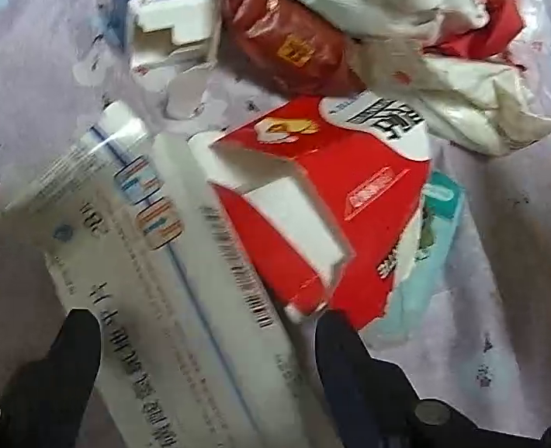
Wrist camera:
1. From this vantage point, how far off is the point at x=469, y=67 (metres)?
0.19 m, roughly.
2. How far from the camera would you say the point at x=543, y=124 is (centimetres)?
The camera is 21 cm from the point at x=543, y=124.
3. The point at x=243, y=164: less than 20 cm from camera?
Yes.
